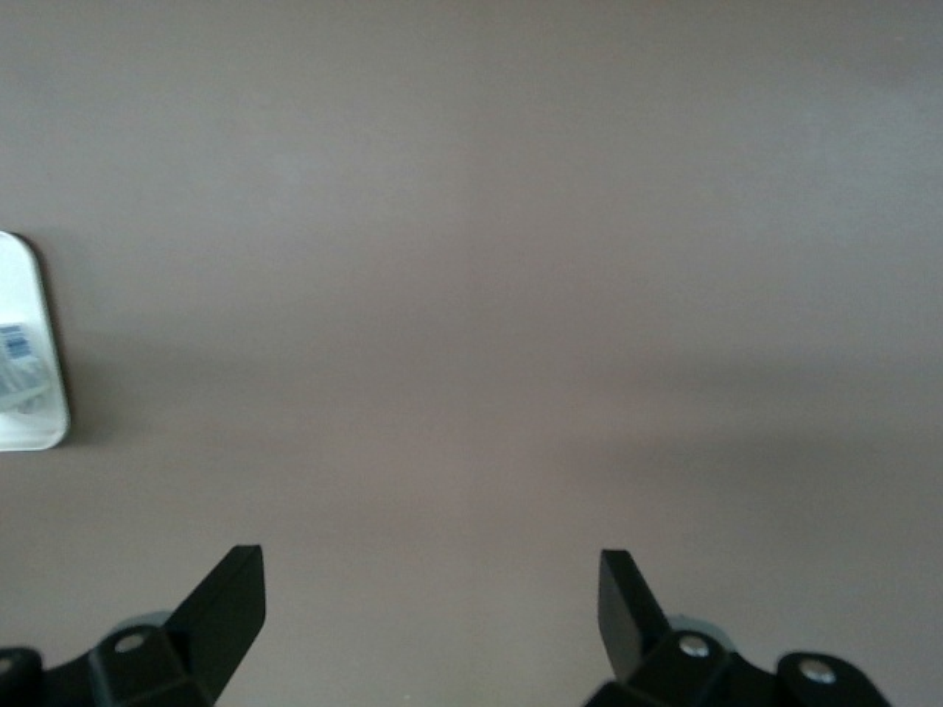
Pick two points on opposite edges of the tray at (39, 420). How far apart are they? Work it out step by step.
Real size ≈ 20.1 cm
Edges: (35, 252), (35, 449)
Apparent size = 449 - 252 = 197 px
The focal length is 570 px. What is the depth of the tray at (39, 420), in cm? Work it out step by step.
Distance from the camera = focal length * real size / apparent size = 570 * 20.1 / 197 = 58.2 cm
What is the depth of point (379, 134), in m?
0.508
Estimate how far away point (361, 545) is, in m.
0.591
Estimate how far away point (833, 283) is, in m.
0.510
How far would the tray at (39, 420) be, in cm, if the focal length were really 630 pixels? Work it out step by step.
Distance from the camera = focal length * real size / apparent size = 630 * 20.1 / 197 = 64.3 cm
